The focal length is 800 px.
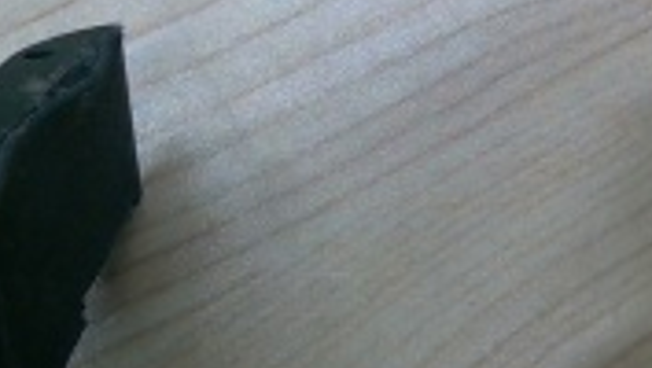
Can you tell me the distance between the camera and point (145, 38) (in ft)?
0.358

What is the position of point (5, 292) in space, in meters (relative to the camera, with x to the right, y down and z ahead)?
(-0.025, 0.008, 0.066)

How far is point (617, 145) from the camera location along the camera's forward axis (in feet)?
0.332

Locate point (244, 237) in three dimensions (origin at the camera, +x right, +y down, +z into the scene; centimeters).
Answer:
(-1.0, 0.6, 10.0)

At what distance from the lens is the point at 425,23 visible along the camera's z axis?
108mm

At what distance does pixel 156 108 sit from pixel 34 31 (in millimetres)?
21

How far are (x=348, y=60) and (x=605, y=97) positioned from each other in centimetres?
3.5

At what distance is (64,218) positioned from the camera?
0.076 m

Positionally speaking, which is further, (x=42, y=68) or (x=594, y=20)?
(x=594, y=20)

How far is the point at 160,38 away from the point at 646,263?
70mm

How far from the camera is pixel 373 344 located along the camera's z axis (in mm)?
95

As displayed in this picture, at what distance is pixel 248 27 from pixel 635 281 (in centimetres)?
6.0

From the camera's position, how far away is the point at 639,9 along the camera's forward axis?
4.23 inches

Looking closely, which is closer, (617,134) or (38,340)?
(38,340)

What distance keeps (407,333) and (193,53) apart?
0.046 m

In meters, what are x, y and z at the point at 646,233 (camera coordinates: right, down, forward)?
(0.040, 0.006, 0.098)

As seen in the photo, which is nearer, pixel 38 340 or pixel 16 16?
pixel 38 340

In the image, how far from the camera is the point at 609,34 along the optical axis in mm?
106

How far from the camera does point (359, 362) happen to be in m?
0.095

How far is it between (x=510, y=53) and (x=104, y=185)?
0.182 feet

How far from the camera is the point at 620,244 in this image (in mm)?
97
